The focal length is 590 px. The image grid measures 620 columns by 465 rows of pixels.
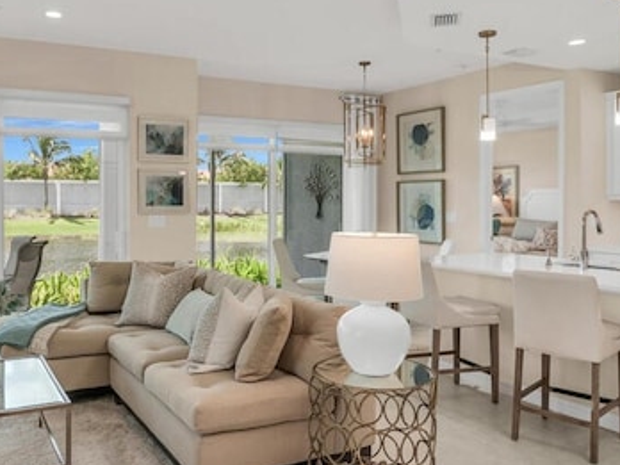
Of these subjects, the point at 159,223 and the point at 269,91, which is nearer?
the point at 159,223

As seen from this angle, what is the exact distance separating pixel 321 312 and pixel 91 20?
3.22m

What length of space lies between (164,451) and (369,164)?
17.1ft

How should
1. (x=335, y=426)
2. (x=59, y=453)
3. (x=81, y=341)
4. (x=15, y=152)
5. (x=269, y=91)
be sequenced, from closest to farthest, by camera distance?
(x=335, y=426), (x=59, y=453), (x=81, y=341), (x=15, y=152), (x=269, y=91)

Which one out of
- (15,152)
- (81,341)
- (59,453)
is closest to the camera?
(59,453)

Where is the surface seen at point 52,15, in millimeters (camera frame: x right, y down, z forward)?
(-2039, -1721, 4410)

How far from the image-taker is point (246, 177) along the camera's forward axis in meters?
7.22

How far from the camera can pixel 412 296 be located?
2.59 m

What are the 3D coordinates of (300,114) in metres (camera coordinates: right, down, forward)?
(-0.15, -1.50, 7.48)

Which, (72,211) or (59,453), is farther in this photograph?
(72,211)

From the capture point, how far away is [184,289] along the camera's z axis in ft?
13.9

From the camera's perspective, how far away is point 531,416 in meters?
3.96

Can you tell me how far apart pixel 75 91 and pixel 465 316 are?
12.8 ft

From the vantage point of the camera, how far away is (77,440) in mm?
3266

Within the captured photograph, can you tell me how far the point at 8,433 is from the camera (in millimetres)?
3287

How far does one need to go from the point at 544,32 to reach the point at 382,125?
11.0ft

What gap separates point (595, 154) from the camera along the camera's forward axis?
19.5 ft

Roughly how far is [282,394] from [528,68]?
481 cm

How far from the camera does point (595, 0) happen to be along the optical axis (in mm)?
3743

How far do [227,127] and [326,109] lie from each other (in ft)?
4.74

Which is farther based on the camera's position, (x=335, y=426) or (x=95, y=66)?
(x=95, y=66)

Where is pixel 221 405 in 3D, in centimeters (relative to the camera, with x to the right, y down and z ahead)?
(-40, 76, 264)

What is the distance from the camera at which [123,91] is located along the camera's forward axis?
5505 mm
